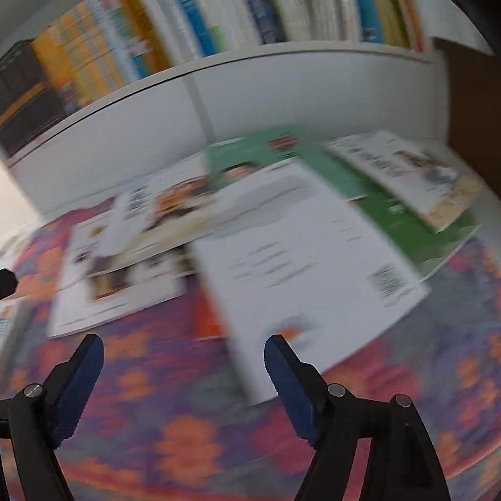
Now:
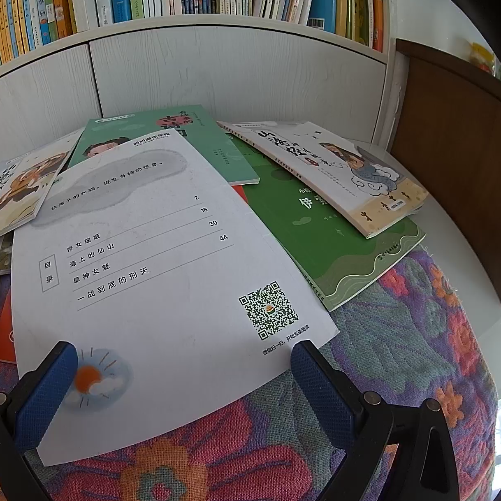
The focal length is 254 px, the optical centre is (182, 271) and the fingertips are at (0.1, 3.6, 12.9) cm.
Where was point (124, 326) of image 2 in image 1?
[310, 297]
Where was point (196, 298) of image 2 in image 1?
[347, 277]
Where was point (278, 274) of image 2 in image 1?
[391, 259]
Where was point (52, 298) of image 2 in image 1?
[249, 288]
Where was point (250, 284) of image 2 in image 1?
[374, 267]
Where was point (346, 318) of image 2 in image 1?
[430, 287]
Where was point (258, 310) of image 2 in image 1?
[382, 282]
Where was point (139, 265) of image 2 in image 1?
[308, 260]
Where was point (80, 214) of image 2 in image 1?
[252, 228]
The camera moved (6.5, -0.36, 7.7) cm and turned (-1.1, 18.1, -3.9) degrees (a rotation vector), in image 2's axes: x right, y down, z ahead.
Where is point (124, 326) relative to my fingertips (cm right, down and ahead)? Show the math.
Same point in image 1: (310, 297)
Lens distortion: too large to triangulate
Estimated depth ≈ 12.1 cm
Right of the camera = (x - centre x) * depth / focal length = (124 - 182) * 12.1 / 254 = -2.8 cm
Down from the camera = (y - centre y) * depth / focal length = (326 - 271) * 12.1 / 254 = 2.6 cm
Offset = (right, down, depth) - fingertips = (-2.8, 2.6, 12.1) - (0.1, 3.6, 12.9) = (-2.9, -1.0, -0.8) cm
Between the fingers? maybe
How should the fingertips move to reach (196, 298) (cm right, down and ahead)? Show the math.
Same point in image 1: (347, 277)
Lens distortion: too large to triangulate
Estimated depth ≈ 12.6 cm
Right of the camera = (x - centre x) * depth / focal length = (196 - 182) * 12.6 / 254 = 0.7 cm
Down from the camera = (y - centre y) * depth / focal length = (298 - 271) * 12.6 / 254 = 1.3 cm
Offset = (right, down, depth) - fingertips = (0.7, 1.3, 12.6) - (0.1, 3.6, 12.9) = (0.6, -2.3, -0.3) cm
Between the fingers? no
